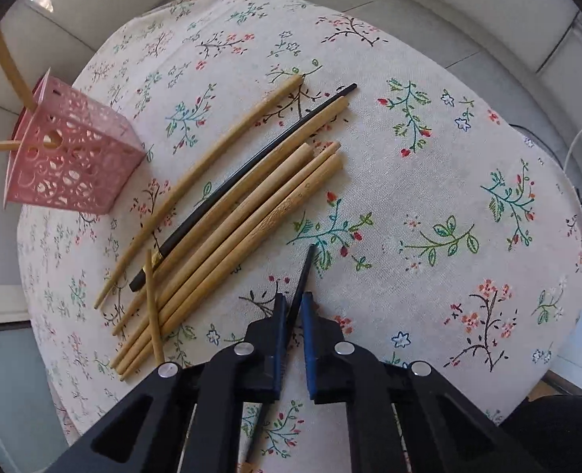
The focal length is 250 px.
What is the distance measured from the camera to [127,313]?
0.148 m

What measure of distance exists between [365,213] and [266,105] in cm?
8.7

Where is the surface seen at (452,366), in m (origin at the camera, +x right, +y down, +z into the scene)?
(0.089, 0.071, 0.099)

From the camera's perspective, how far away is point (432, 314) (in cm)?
10.6

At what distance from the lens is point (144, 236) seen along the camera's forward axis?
14.8 centimetres

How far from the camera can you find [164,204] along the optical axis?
0.143m

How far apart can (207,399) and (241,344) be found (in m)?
0.027

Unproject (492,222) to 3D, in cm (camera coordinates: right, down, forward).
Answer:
(11.0, -0.8, 10.1)

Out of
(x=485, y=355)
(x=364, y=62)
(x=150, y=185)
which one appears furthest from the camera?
(x=150, y=185)

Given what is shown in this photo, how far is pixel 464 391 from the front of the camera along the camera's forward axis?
3.71 inches

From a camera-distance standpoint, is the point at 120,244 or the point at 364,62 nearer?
the point at 364,62

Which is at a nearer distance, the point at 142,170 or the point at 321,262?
the point at 321,262

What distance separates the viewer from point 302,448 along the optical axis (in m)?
0.113

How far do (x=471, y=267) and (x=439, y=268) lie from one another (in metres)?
0.020

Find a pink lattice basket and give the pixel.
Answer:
[71,165]

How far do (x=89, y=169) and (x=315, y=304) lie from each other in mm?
175

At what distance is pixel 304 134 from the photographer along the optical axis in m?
0.127

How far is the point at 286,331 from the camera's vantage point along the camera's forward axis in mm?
121

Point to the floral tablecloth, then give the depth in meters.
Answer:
(437, 177), 0.111 meters
